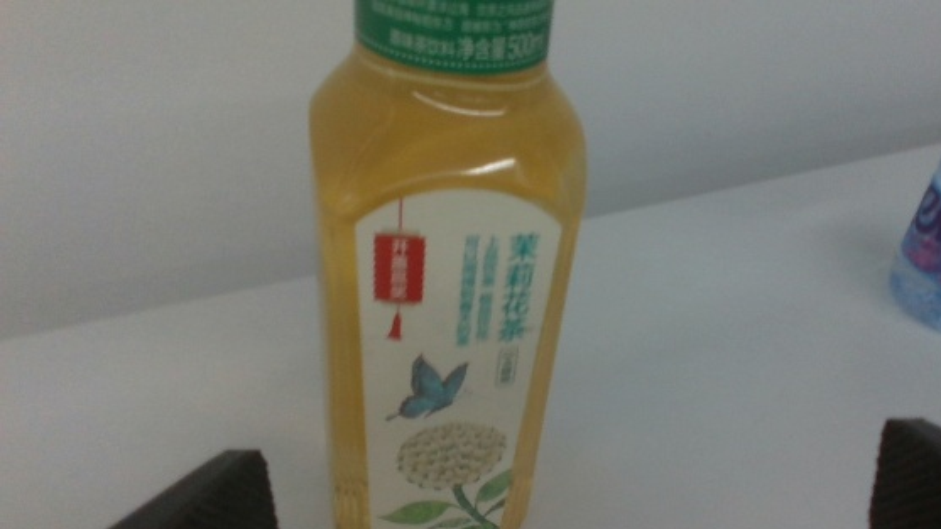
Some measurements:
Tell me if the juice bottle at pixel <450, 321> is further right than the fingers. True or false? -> false
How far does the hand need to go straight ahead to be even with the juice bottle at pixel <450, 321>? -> 6.1 cm
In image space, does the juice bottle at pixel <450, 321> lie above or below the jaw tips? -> above
